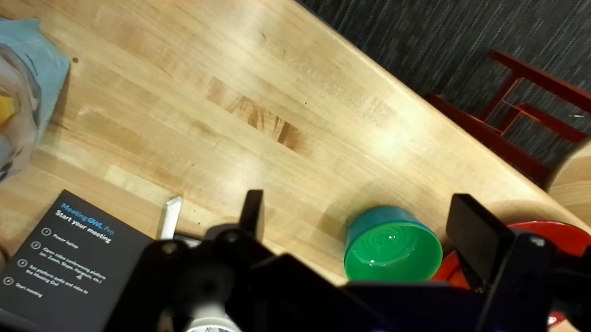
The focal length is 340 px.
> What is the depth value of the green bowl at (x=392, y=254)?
Approximately 46.7 centimeters.
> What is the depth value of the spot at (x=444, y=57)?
Approximately 129.7 centimeters.
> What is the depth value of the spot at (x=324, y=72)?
Approximately 35.5 centimeters.
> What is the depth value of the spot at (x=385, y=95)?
Approximately 36.9 centimeters.
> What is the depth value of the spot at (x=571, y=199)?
Approximately 86.0 centimeters.
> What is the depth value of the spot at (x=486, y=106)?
Approximately 140.6 centimeters.
